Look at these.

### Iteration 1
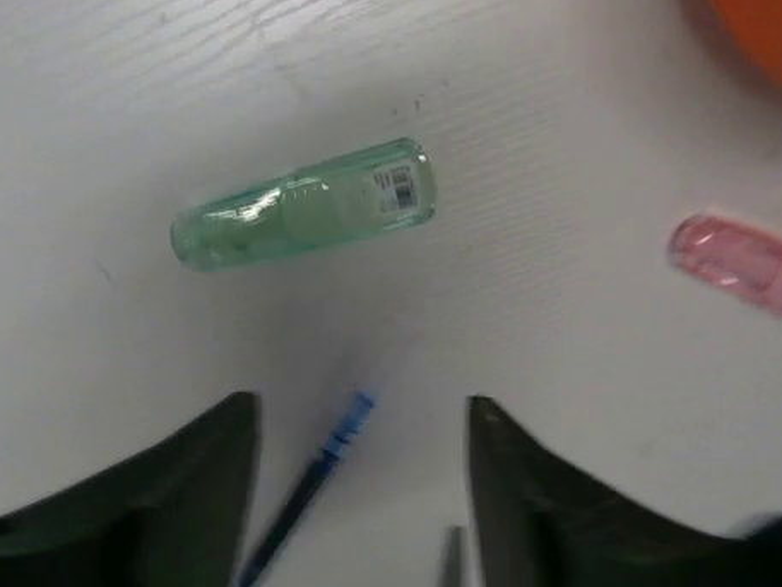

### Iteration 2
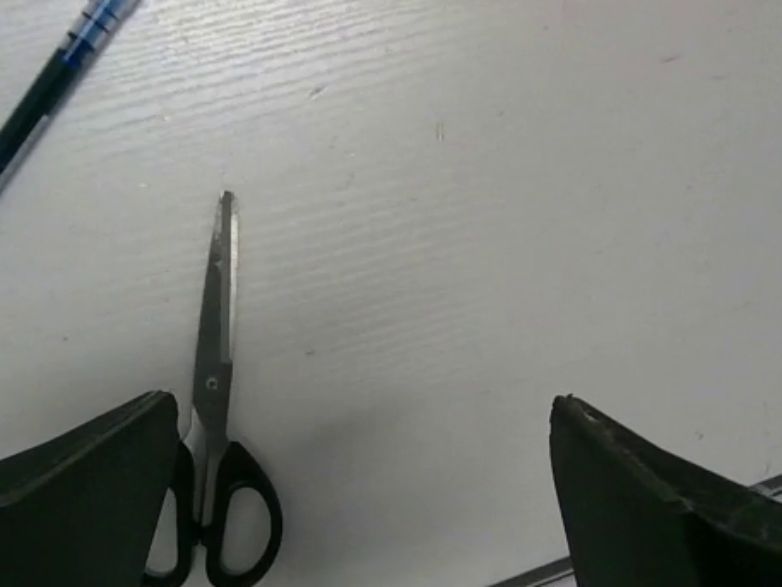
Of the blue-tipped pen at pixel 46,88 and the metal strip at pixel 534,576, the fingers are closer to the blue-tipped pen.

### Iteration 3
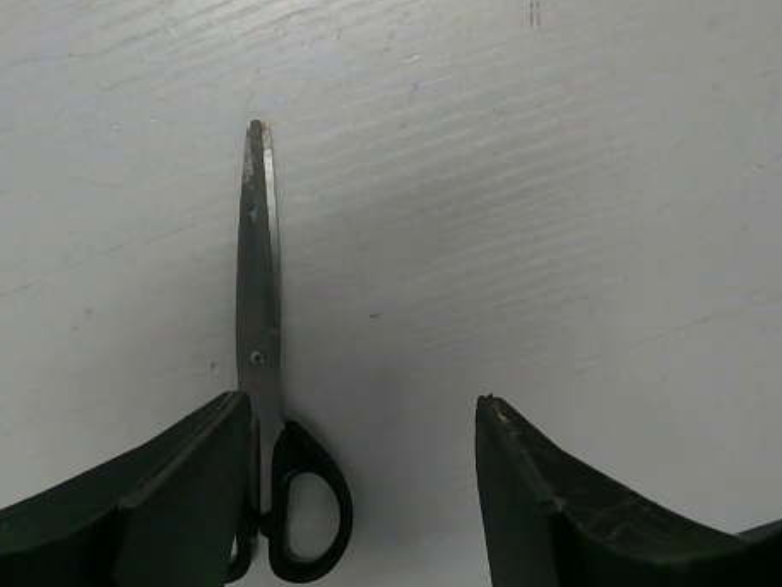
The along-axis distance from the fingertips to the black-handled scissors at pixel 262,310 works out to 5.7 centimeters.
